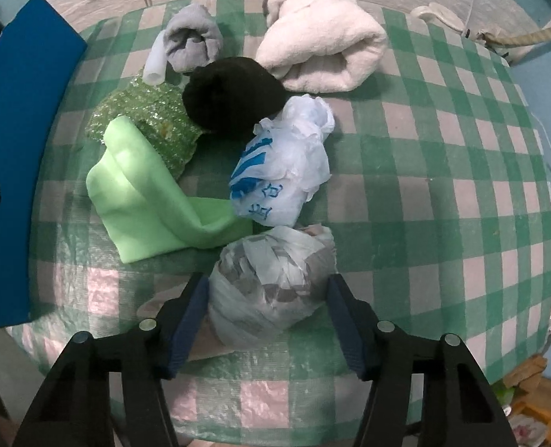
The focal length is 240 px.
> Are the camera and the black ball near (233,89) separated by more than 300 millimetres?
no
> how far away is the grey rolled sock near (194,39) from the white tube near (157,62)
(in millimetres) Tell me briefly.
Looks like 36 millimetres.
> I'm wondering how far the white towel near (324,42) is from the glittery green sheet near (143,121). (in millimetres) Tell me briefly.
Approximately 138 millimetres.
